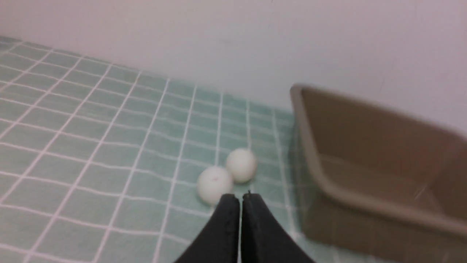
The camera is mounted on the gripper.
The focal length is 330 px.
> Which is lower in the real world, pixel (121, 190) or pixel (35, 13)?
pixel (121, 190)
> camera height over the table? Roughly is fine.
about 255mm
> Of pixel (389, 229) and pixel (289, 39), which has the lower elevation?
pixel (389, 229)
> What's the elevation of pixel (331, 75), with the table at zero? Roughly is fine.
about 87mm
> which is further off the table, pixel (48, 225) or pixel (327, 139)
pixel (327, 139)
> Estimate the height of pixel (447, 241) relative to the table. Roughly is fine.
about 54mm
